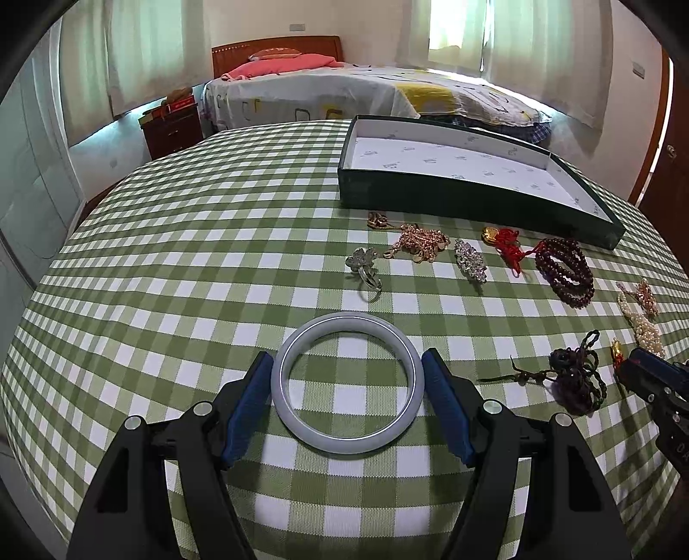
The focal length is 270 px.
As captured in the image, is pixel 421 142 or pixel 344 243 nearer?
pixel 344 243

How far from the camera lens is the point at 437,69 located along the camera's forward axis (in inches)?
54.13

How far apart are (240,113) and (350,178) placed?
1.393 m

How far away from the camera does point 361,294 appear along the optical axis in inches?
6.01

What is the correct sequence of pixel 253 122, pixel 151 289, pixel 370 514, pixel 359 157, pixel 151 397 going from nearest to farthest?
pixel 370 514 < pixel 151 397 < pixel 151 289 < pixel 359 157 < pixel 253 122

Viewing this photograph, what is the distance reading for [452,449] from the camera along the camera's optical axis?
0.228ft

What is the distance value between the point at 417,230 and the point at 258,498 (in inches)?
7.40

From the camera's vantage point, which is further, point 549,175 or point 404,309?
point 549,175

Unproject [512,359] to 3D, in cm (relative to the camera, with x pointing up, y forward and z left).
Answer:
(-3.9, 12.2, -9.1)

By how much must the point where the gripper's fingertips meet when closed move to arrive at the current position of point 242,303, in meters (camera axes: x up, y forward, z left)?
(0.026, 0.017, 0.062)

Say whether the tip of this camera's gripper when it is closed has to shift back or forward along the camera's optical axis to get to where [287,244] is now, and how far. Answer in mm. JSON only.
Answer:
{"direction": "forward", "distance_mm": 52}

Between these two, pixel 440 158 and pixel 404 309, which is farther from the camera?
pixel 440 158

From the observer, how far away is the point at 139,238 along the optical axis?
0.198 meters

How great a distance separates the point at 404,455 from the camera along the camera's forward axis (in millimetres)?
95

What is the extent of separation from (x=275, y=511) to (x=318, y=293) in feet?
0.386

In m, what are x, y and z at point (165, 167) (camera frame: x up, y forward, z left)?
(0.201, 0.328, 0.303)

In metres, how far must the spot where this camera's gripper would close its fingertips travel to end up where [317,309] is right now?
0.033

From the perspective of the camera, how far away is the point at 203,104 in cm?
155.1

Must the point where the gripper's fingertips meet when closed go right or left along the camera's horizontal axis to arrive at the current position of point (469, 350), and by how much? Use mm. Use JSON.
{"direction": "right", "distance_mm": 65}

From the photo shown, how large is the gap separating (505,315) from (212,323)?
6.88 inches

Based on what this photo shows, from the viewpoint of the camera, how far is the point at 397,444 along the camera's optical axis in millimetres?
98

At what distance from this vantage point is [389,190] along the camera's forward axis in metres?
0.192

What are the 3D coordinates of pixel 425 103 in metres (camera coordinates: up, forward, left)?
(0.464, 0.522, -0.194)

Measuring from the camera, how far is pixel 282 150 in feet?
1.032

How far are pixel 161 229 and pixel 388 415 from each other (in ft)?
0.816

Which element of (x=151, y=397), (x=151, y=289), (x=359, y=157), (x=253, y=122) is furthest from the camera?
(x=253, y=122)

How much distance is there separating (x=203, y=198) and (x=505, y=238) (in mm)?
286
